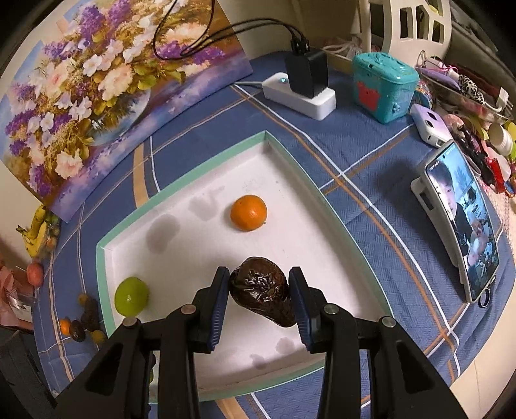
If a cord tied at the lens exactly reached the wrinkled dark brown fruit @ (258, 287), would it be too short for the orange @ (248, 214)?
yes
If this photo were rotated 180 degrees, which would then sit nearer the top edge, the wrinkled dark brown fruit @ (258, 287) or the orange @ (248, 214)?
the wrinkled dark brown fruit
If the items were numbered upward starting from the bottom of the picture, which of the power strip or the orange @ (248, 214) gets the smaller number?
the orange
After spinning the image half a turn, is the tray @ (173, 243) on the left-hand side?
no
